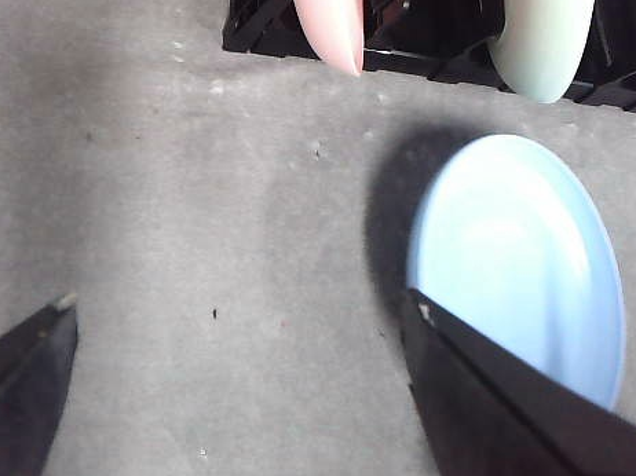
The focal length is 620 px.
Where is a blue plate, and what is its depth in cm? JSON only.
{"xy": [510, 242], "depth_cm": 44.7}
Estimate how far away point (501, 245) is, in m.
0.44
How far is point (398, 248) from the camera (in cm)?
41.3
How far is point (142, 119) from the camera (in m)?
0.37
